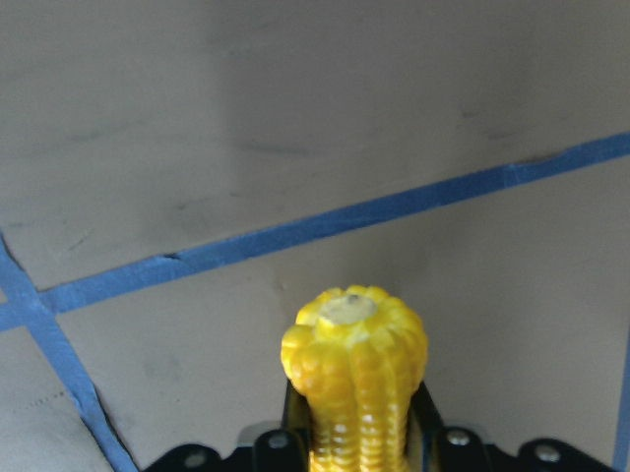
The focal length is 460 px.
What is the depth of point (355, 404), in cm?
12.5
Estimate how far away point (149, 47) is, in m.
0.129
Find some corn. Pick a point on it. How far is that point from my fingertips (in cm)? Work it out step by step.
Where the fingertips would meet: at (352, 400), depth ≈ 16.0 cm
Corn: at (352, 353), depth ≈ 12.6 cm
Forward = object depth − fingertip depth = 12.6 − 16.0 = -3.4 cm
Right of the fingertips ≈ -0.3 cm
Down from the fingertips ≈ -2.6 cm
Total distance = √(forward² + right² + down²) = √((-3.4)² + (-0.3)² + (-2.6)²) = 4.3 cm
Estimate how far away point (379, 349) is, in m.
0.126
